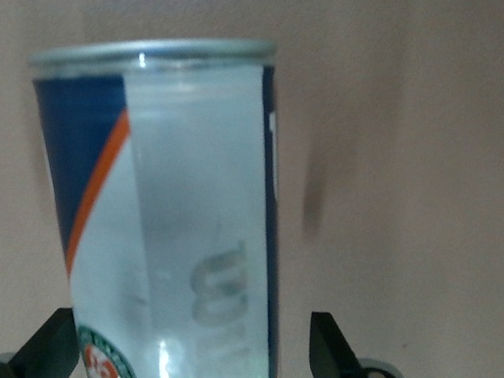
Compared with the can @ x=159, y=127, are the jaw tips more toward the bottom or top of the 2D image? bottom
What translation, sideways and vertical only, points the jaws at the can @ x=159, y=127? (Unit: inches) left by 0.2, then up by 3.2
